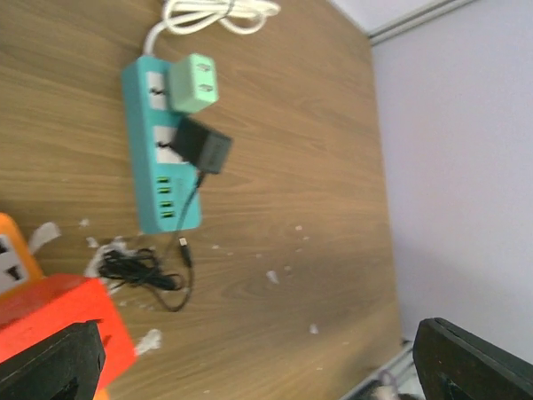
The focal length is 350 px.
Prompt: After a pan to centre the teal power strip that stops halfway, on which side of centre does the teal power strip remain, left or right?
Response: left

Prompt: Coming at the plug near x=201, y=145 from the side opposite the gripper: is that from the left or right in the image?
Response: left

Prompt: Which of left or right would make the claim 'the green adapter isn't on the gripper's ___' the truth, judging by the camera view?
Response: right

